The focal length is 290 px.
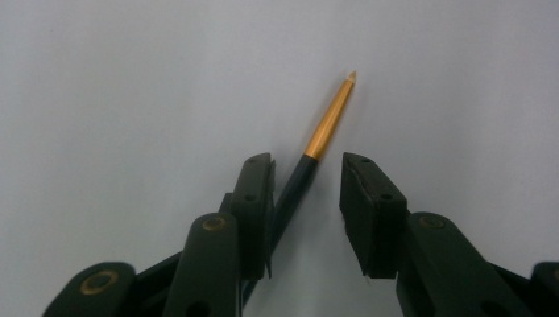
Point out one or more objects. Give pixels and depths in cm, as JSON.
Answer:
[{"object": "small brush", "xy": [321, 135], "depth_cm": 11.7}]

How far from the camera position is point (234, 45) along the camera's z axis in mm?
125

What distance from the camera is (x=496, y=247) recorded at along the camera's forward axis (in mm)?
117

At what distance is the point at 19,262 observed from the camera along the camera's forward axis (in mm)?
122

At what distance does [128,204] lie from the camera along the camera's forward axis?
0.122m

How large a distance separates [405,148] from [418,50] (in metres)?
0.043

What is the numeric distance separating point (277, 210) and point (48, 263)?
0.333ft

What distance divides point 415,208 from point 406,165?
1.8 centimetres

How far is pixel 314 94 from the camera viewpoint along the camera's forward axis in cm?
12.3

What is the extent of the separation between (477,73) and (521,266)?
8.2 centimetres

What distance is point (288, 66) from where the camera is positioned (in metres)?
0.124

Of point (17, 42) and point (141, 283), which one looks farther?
point (17, 42)

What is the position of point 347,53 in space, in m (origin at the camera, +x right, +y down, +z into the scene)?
(0.030, -0.045, 0.123)

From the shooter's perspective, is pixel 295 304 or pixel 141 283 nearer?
pixel 141 283

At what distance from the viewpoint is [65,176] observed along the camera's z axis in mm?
124

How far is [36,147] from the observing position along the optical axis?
0.410 ft

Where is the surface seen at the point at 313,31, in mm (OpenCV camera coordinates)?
(15, -55, 124)

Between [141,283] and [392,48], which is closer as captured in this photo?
[141,283]
